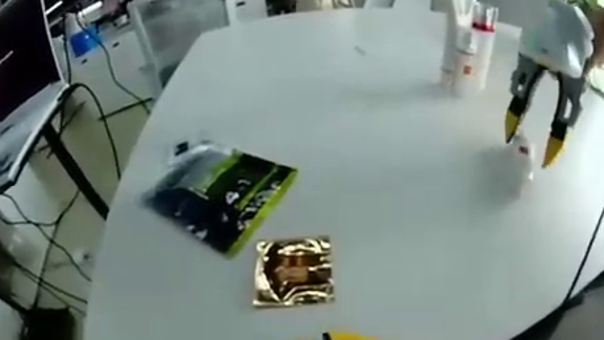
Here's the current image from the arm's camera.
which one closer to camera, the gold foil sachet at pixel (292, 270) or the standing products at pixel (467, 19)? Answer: The gold foil sachet, by the look of it.
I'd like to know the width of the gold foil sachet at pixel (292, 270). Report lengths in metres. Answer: The gold foil sachet at pixel (292, 270): about 0.064 m.
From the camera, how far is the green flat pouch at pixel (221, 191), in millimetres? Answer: Around 282 mm.
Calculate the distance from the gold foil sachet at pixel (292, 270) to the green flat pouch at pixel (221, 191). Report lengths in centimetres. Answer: 12.1 cm or so.
